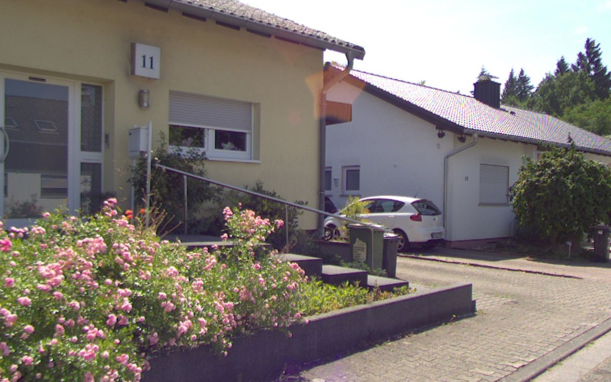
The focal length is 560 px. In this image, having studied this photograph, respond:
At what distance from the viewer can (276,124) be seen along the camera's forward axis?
31.5 feet

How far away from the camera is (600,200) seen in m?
15.0

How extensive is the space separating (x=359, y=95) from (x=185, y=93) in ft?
41.3

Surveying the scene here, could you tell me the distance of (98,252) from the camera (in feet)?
13.0

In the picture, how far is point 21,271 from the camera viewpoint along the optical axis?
3.49 meters

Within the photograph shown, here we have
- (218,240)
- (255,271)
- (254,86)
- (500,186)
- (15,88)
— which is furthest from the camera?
(500,186)

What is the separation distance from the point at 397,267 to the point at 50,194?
7.71m

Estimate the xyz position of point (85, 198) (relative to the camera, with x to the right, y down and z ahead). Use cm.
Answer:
(-306, 10, 772)

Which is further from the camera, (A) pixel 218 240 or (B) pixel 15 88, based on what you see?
(B) pixel 15 88

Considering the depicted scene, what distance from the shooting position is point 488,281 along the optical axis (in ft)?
35.5

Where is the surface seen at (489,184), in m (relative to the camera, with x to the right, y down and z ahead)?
(6.19, -0.21, 18.93)

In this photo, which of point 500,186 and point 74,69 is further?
point 500,186

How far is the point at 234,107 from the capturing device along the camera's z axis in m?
9.28

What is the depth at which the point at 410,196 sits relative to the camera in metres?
16.4

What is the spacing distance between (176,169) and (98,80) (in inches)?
68.3

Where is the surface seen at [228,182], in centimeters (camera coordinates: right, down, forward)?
(-125, -13, 897)

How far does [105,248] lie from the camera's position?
13.1ft

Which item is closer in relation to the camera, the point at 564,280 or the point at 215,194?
the point at 215,194

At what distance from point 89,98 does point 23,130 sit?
105 centimetres

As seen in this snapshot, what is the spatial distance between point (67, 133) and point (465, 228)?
526 inches

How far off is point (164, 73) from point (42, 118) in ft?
5.89

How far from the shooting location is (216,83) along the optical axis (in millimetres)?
8839

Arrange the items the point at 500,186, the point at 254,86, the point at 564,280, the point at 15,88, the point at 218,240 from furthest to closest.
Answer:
the point at 500,186
the point at 564,280
the point at 254,86
the point at 15,88
the point at 218,240
